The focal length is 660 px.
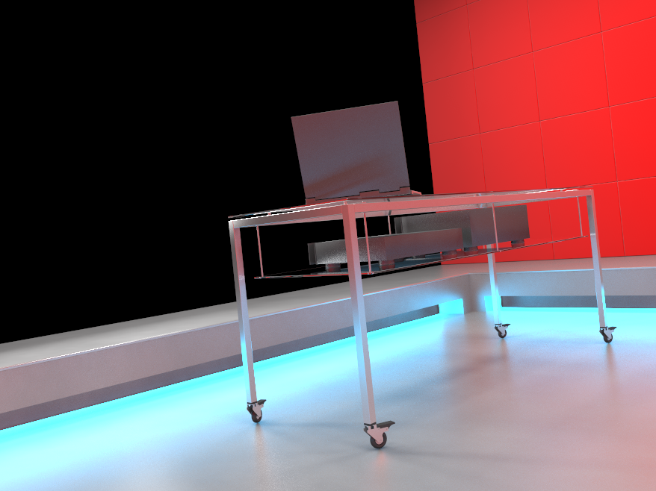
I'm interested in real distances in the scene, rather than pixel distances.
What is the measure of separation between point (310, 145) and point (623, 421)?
3.96 feet

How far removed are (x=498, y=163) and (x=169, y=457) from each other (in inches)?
146

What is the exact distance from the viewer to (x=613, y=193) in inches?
173

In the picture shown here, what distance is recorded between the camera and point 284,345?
3.46 metres

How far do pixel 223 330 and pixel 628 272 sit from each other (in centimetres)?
219

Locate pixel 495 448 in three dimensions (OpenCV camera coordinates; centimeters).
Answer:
(44, 53, 173)

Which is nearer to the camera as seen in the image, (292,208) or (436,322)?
(292,208)

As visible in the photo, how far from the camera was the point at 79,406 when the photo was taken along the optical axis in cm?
270

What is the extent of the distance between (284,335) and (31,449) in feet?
4.22

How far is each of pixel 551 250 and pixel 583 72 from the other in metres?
1.25

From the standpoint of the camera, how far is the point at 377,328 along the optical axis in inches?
156

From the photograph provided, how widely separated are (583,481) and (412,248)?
3.12 ft

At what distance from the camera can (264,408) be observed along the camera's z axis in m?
2.39

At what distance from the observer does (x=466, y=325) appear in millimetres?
3765

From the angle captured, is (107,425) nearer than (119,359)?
Yes

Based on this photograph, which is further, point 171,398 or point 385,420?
point 171,398

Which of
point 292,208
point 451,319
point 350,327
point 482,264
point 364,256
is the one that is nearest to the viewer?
point 292,208

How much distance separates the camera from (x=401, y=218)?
8.86 ft

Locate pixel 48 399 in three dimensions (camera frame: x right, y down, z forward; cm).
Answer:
(-101, 56, 242)

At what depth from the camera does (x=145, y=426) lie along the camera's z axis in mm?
2317

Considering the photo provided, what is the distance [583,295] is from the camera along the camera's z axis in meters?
3.98

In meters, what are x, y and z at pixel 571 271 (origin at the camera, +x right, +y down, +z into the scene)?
(1.40, 0.15, 3.81)

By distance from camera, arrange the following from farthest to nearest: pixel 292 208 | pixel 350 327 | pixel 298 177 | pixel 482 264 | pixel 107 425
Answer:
1. pixel 482 264
2. pixel 298 177
3. pixel 350 327
4. pixel 107 425
5. pixel 292 208
